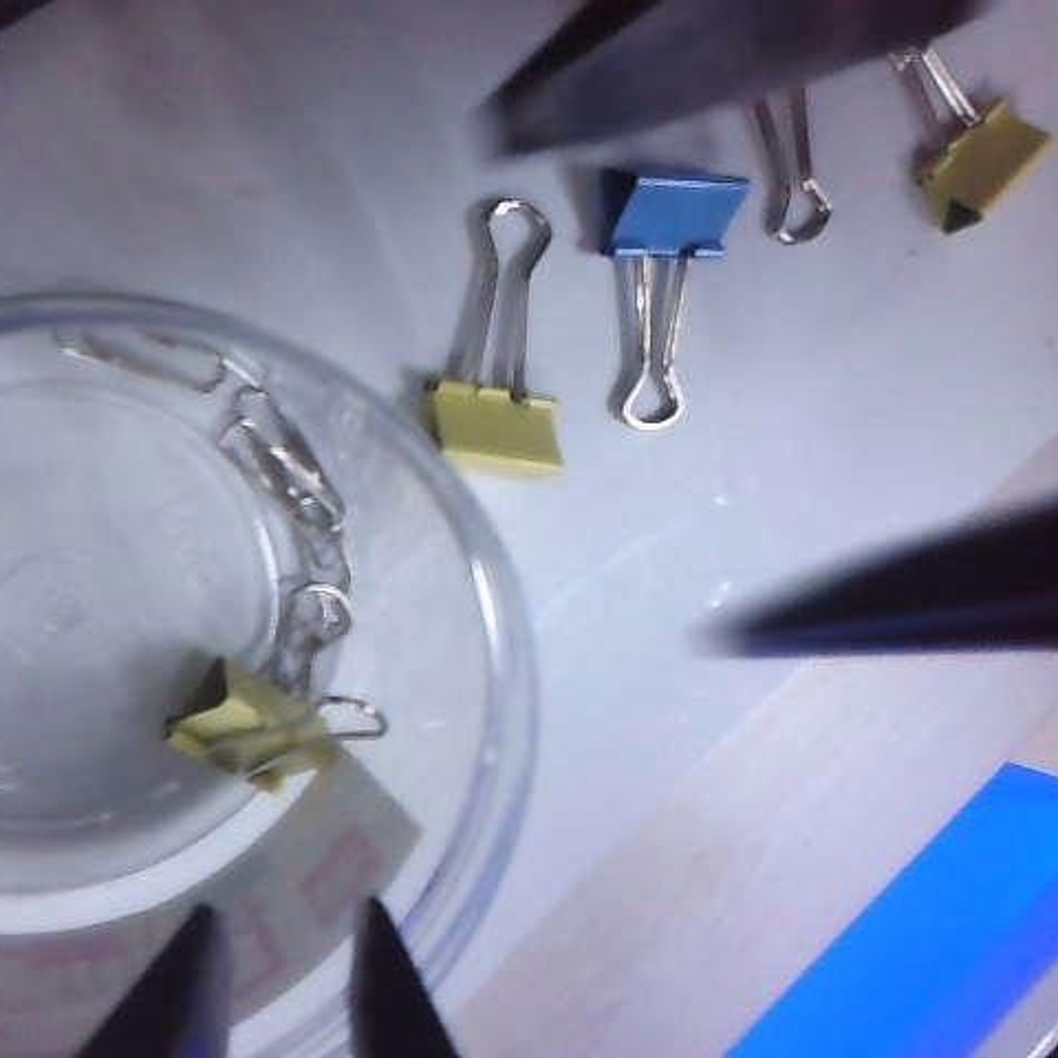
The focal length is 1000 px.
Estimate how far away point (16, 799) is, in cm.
16.7
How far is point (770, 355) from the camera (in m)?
0.211
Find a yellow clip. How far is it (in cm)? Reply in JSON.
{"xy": [486, 428], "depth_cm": 17.9}
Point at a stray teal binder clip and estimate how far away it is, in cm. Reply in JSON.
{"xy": [671, 219], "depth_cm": 18.6}
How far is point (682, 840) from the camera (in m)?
0.306
